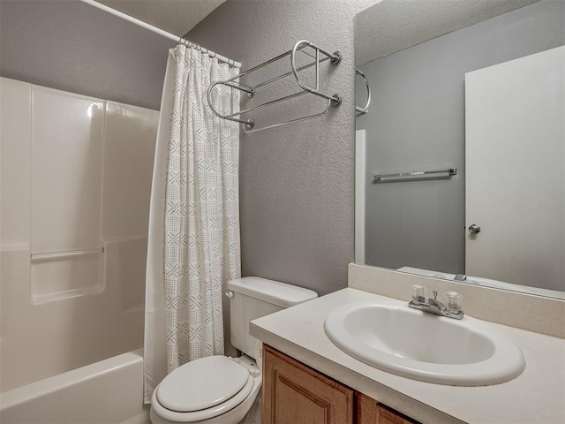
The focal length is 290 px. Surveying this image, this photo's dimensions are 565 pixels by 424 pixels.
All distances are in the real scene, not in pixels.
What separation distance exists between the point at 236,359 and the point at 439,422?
3.82ft

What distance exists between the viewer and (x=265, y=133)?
159 cm

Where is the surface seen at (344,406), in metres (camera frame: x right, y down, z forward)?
(0.14, 0.42, 0.63)

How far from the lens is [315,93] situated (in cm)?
114

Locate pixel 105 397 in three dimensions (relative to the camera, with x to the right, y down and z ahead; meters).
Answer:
(-0.74, 0.77, 1.20)

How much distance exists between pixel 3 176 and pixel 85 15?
118cm

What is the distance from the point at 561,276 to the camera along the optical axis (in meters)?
0.78

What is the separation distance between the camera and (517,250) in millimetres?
846

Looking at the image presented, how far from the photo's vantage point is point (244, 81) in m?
1.72

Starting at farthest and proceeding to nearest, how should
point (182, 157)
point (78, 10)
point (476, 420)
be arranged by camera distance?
point (78, 10), point (182, 157), point (476, 420)

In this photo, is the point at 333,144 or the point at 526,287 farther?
the point at 333,144

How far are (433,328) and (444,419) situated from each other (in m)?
0.42

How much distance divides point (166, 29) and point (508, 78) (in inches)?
89.4

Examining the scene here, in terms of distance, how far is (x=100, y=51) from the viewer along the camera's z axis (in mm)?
1960

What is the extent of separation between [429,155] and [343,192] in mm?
353

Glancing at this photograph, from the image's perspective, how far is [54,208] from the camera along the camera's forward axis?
164 cm

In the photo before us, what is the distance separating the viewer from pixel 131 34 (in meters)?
2.09

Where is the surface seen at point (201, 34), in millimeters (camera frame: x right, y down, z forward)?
(-586, -1290, 2094)

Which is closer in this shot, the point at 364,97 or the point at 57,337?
the point at 364,97

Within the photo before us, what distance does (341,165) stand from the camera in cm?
124

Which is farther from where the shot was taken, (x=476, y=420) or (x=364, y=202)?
(x=364, y=202)

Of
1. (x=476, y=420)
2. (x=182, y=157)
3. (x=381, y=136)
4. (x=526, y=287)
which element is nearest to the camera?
(x=476, y=420)

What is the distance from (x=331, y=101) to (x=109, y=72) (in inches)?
65.7
